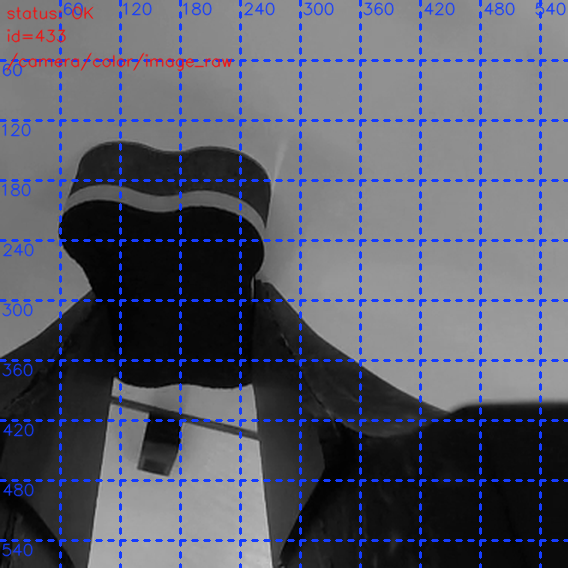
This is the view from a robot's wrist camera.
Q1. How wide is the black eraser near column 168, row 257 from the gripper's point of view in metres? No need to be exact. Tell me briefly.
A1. Around 0.04 meters across.

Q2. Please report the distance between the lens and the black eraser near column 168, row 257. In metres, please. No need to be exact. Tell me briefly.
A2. Looks like 0.12 meters.

